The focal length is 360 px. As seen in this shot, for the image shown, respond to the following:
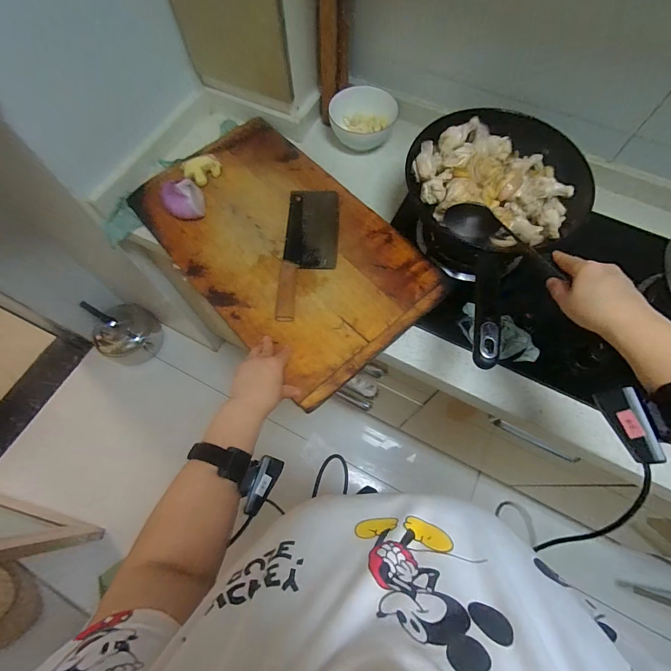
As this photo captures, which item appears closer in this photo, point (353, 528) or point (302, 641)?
point (302, 641)

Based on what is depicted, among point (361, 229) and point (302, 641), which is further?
point (361, 229)

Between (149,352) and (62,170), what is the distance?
99.3 cm

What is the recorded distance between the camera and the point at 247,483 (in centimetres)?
43.7

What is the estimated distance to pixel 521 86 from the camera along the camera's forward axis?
80.3cm

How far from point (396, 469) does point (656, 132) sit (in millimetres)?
1260

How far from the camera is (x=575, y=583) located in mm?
1235

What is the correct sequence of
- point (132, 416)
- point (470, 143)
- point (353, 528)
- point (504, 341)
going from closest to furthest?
point (353, 528), point (504, 341), point (470, 143), point (132, 416)

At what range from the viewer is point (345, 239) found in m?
0.679

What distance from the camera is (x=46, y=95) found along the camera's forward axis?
60.9 cm

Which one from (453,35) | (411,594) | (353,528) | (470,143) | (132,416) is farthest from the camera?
(132,416)

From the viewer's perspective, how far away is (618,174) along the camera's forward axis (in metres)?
0.774

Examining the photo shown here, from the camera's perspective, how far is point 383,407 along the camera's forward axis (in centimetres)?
127.1

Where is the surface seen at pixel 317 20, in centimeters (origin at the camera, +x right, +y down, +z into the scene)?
(-3.6, -63.6, 71.9)

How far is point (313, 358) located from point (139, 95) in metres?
0.694

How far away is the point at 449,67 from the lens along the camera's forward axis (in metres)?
0.821

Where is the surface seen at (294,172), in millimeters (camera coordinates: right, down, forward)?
(-88, -349, 763)

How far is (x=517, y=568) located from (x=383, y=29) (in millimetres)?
977

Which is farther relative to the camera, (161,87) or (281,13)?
(161,87)

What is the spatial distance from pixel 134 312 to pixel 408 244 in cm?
119.4

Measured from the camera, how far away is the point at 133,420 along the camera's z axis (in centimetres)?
164.1

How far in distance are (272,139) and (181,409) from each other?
52.03 inches

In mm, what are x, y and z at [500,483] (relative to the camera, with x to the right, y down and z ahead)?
(601, 538, 1294)
